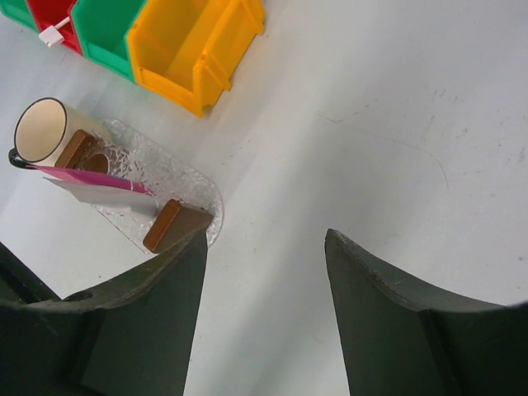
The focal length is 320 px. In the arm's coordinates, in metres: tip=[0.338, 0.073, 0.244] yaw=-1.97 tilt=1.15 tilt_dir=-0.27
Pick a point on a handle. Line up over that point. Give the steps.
Handle: pixel (15, 160)
Spot straight below the gripper: (324, 260)
Error right in the image ≈ -0.398 m
Error up in the image ≈ 0.139 m
Image right, in the arm's axes = (cos(yaw), sin(yaw)) = (cos(-1.97), sin(-1.97)) = (-0.389, -0.921)
Image up, in the arm's axes = (-sin(yaw), cos(yaw)) = (0.921, -0.389)
Move = error right * image right + error up * image up = -0.398 * (-0.389, -0.921) + 0.139 * (0.921, -0.389) = (0.283, 0.312) m
Goal = tip + move = (0.338, 0.073) + (0.283, 0.312) = (0.621, 0.385) m
Length of the move = sqrt(0.283^2 + 0.312^2) = 0.421 m
Lined up before moving (within 0.02 m)? 0.421 >= 0.02, so no
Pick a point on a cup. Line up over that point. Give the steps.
Cup: pixel (48, 123)
Spot straight below the gripper: (324, 260)
Error right in the image ≈ -0.356 m
Error up in the image ≈ 0.190 m
Image right, in the arm's axes = (cos(yaw), sin(yaw)) = (cos(-1.97), sin(-1.97)) = (-0.389, -0.921)
Image up, in the arm's axes = (-sin(yaw), cos(yaw)) = (0.921, -0.389)
Move = error right * image right + error up * image up = -0.356 * (-0.389, -0.921) + 0.190 * (0.921, -0.389) = (0.313, 0.254) m
Goal = tip + move = (0.338, 0.073) + (0.313, 0.254) = (0.651, 0.327) m
Length of the move = sqrt(0.313^2 + 0.254^2) = 0.403 m
Lined up before moving (within 0.02 m)? 0.403 >= 0.02, so no
